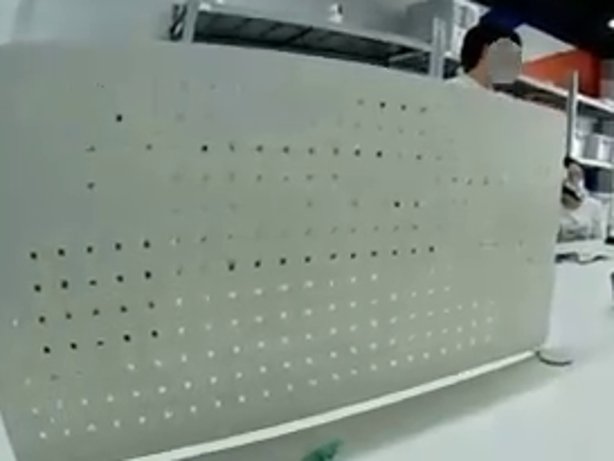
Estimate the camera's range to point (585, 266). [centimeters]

132.7 centimeters

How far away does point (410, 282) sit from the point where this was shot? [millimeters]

520 millimeters

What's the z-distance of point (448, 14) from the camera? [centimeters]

284.3 centimeters

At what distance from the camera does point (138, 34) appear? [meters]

2.546 meters

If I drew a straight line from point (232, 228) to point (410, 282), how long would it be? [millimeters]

214 millimeters

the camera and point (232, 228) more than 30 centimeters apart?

yes

